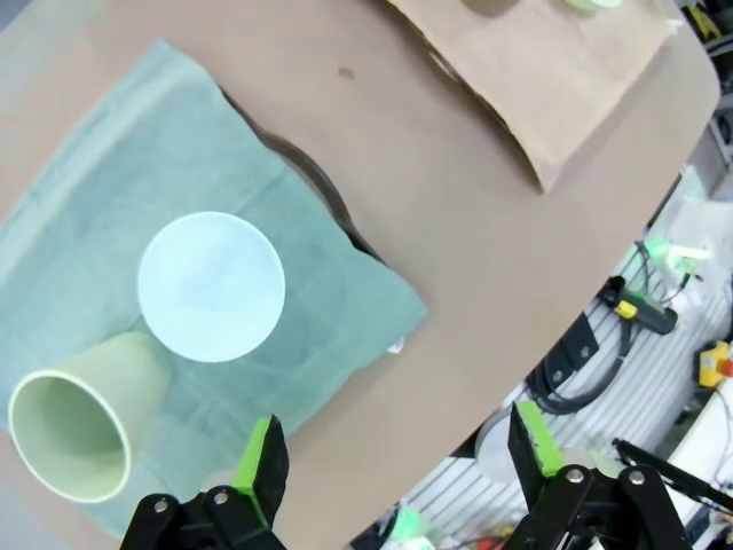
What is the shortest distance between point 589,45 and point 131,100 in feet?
1.68

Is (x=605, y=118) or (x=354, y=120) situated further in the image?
(x=605, y=118)

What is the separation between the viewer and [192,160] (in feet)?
1.08

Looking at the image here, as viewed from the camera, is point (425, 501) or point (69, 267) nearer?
point (69, 267)

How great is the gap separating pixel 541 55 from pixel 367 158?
0.24 m

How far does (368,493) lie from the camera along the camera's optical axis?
403 millimetres

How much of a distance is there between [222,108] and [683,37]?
70.5cm

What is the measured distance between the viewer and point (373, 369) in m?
0.39

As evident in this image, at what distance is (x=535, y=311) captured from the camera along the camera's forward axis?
42.0cm

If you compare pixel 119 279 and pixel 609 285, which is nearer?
pixel 119 279

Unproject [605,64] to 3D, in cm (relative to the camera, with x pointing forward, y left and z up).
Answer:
(40.0, -29.3, 26.4)

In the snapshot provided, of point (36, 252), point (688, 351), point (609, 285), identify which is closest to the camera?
point (36, 252)

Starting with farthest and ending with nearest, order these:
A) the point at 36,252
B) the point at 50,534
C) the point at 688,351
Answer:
the point at 688,351, the point at 50,534, the point at 36,252

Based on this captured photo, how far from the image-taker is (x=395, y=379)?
1.299ft

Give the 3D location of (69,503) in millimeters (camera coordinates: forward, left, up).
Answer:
(337, 336, -253)

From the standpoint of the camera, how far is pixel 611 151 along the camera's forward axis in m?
0.42

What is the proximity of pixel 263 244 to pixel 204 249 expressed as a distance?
0.150 ft

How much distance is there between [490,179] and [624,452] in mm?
490

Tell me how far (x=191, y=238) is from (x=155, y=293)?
51mm

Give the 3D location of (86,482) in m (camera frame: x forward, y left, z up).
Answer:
(0.205, 0.181, -0.131)

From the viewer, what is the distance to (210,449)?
1.146 feet

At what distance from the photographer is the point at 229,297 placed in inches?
11.89

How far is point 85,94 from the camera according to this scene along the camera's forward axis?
0.31 metres
